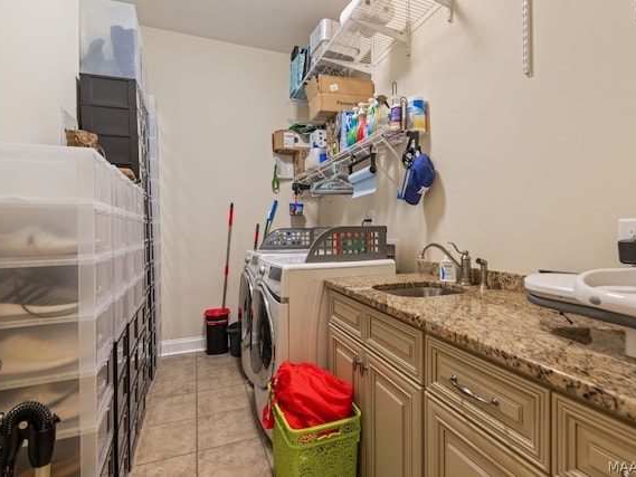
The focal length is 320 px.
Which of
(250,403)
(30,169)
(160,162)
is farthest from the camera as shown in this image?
(160,162)

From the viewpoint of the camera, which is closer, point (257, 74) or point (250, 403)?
point (250, 403)

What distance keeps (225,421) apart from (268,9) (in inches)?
125

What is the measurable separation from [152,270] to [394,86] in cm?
234

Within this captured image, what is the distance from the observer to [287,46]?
3366 mm

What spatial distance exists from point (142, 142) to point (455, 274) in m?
2.32

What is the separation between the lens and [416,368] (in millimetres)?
987

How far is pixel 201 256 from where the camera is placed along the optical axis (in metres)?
3.28

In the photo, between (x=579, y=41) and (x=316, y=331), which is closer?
(x=579, y=41)

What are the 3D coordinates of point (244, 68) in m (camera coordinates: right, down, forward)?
(-0.76, -1.77, 3.38)

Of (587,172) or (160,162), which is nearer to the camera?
(587,172)

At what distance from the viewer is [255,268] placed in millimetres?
2298

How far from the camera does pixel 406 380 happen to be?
1030mm

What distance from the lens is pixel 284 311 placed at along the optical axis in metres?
1.60

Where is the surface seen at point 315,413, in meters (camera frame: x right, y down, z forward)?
(-0.01, 0.69, 1.28)

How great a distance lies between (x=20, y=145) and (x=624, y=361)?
61.3 inches

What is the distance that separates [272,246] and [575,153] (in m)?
2.23

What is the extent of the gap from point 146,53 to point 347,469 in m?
3.64

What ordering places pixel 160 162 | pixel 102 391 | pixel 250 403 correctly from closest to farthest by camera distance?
pixel 102 391
pixel 250 403
pixel 160 162

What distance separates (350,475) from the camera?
1.31m

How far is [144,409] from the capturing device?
6.97 feet

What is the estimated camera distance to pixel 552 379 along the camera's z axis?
0.57 meters

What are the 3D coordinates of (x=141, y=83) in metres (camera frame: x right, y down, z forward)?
(-1.32, -1.16, 2.45)
